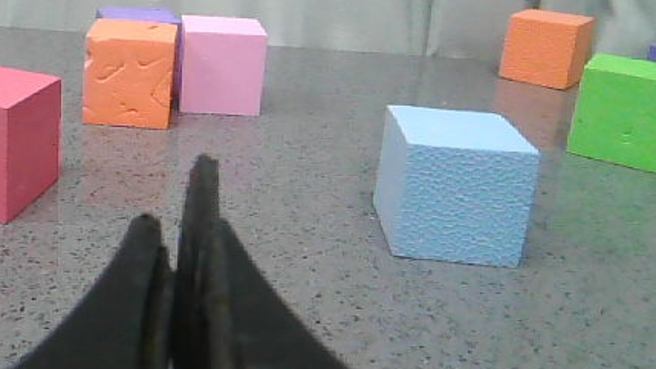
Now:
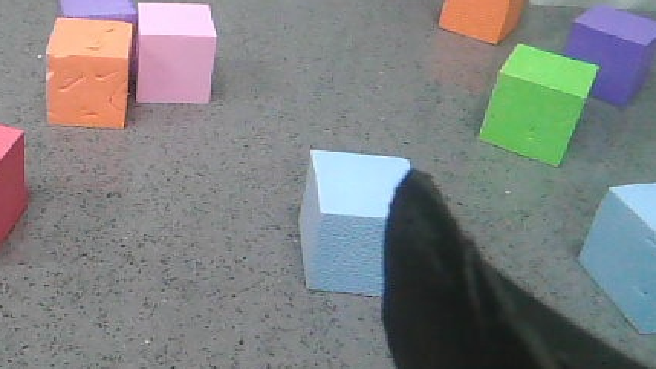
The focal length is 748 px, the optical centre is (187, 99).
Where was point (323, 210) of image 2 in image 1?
[411, 142]
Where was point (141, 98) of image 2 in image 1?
[185, 108]
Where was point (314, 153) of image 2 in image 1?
[391, 107]
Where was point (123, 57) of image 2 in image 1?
[169, 43]
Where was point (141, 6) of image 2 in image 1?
[185, 17]
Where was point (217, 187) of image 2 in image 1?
[275, 174]
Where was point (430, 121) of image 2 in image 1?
hidden
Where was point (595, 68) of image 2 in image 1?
out of view
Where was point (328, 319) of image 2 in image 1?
[423, 281]
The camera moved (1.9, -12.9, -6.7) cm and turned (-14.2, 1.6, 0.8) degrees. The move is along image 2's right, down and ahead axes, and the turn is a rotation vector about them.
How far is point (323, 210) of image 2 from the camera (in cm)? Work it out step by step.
Same point in image 1: (411, 142)
Lens distortion: small
Without the rotation = (411, 142) rotated by (14.2, -1.6, -0.8) degrees = (391, -48)
Shift in y = -48 - 210 = -258 px
Pixels from centre = -48 - 99 = -147 px
Depth = (focal length * move down - pixels from centre * move ahead) / shift = (748 * (-12.9) - (-147) * (-6.7)) / (-258) = (-9649.2 - 984.9) / (-258) = -10634.1 / (-258) = 41.2 cm
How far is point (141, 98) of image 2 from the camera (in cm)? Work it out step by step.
Same point in image 1: (185, 108)
Lens distortion: small
Without the rotation = (185, 108) rotated by (14.2, -1.6, -0.8) degrees = (162, -81)
Shift in y = -81 - 98 = -179 px
Pixels from centre = -81 - 99 = -180 px
Depth = (focal length * move down - pixels from centre * move ahead) / shift = (748 * (-12.9) - (-180) * (-6.7)) / (-179) = (-9649.2 - 1206) / (-179) = -10855.2 / (-179) = 60.6 cm
